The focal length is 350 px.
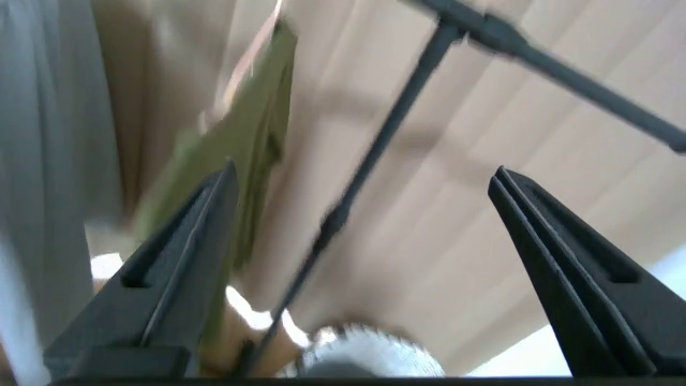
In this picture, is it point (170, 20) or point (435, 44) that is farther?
point (170, 20)

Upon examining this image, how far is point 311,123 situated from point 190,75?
0.849 feet

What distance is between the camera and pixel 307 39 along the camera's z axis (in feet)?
2.021

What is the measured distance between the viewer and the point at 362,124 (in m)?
0.715

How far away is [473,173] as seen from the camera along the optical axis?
2.488 ft

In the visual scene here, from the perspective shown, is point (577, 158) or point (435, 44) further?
point (577, 158)

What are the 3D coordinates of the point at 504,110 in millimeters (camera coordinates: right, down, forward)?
(313, -163, 658)

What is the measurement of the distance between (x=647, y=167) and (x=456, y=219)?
396 millimetres

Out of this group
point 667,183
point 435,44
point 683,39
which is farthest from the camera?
point 667,183

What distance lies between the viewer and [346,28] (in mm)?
595

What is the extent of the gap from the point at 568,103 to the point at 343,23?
0.438 meters

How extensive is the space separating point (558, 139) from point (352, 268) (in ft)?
2.030

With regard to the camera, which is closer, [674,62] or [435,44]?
[435,44]

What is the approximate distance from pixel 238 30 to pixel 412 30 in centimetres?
30.8

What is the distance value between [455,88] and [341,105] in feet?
0.716

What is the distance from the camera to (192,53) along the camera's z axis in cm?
66.4

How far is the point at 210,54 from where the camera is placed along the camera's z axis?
0.660 meters

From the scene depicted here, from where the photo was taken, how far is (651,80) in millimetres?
586

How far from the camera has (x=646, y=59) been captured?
567mm

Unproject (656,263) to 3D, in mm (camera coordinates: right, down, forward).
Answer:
(752, 159, 812)

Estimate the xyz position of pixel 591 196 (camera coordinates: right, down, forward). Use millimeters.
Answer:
(558, 1, 763)

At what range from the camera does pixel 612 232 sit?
79.8 centimetres

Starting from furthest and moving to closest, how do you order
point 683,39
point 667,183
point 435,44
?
point 667,183, point 683,39, point 435,44
